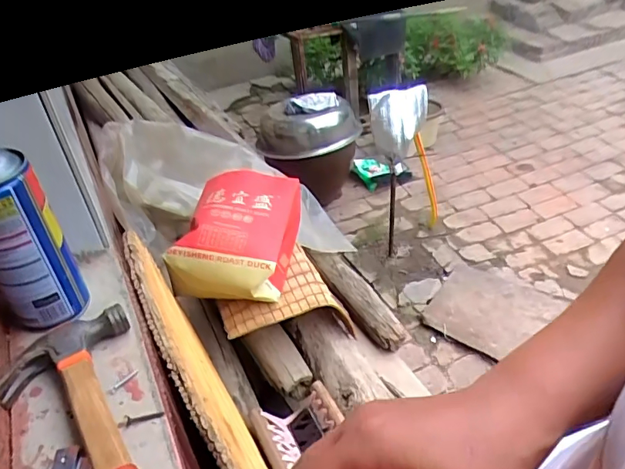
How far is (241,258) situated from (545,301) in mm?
1672

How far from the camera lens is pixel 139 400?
0.40 metres

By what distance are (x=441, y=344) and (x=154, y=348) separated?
5.629 ft

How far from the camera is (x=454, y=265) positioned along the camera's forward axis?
2548mm

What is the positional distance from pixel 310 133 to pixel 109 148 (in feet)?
4.70

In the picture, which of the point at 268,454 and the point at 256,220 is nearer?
the point at 268,454

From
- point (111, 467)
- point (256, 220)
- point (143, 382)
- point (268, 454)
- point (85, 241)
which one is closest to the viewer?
point (111, 467)

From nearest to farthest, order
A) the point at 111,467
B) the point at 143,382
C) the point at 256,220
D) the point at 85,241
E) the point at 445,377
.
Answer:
the point at 111,467 < the point at 143,382 < the point at 85,241 < the point at 256,220 < the point at 445,377

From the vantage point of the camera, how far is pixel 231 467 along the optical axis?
2.136 feet

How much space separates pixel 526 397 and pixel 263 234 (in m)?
1.01

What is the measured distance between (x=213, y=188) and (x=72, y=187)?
2.793ft

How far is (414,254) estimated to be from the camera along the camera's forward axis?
2675 mm

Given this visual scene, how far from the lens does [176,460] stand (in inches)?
14.24

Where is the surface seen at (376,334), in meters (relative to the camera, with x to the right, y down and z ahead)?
(0.230, 0.360, 1.777)

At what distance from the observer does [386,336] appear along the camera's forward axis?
1.76 metres

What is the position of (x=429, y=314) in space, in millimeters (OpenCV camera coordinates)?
(533, 363, 2250)

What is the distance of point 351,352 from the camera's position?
1.26 m

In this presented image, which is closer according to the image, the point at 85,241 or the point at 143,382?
the point at 143,382

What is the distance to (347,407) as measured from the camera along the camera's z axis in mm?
1133

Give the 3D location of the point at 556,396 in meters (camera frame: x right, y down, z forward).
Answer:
(0.122, 0.081, 0.249)

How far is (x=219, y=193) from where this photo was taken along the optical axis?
4.220ft

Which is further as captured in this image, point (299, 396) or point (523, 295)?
point (523, 295)

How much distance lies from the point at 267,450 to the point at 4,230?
84.6 centimetres
